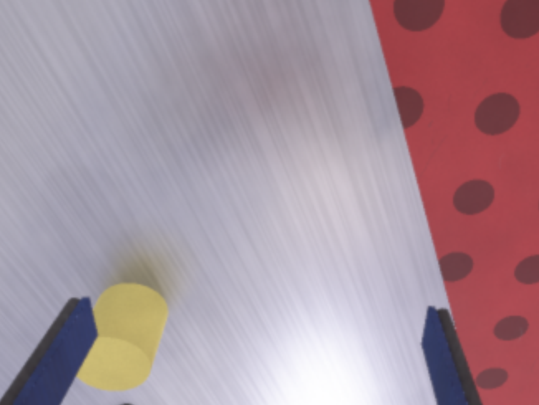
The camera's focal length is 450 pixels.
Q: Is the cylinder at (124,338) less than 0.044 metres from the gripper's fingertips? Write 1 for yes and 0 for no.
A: 0
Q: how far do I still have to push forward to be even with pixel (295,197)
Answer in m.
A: Approximately 0.048 metres
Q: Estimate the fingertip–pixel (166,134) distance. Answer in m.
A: Approximately 0.062 metres
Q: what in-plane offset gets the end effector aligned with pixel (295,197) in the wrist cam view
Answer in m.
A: 0.007 metres to the right / 0.005 metres up
